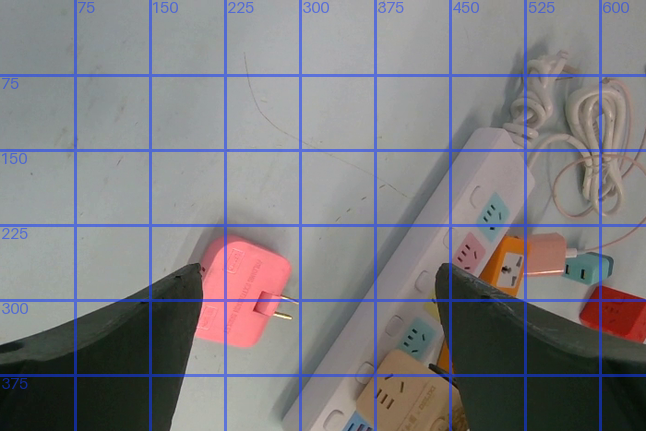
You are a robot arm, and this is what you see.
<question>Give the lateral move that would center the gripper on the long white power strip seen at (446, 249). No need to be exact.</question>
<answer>Roughly 10cm to the right.</answer>
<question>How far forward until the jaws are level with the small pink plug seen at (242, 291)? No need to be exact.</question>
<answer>5cm ahead.</answer>
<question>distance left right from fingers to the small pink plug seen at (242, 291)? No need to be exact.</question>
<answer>It's 5cm to the left.</answer>
